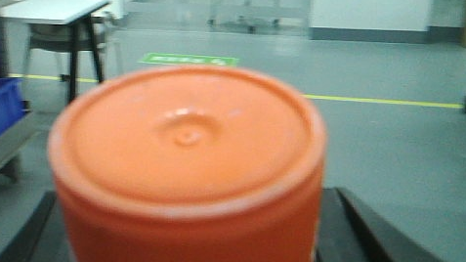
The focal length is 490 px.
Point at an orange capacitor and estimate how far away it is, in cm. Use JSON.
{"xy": [188, 168], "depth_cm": 7.5}
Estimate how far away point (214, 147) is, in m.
0.079
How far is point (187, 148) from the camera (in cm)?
7.9
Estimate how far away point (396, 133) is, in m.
2.637
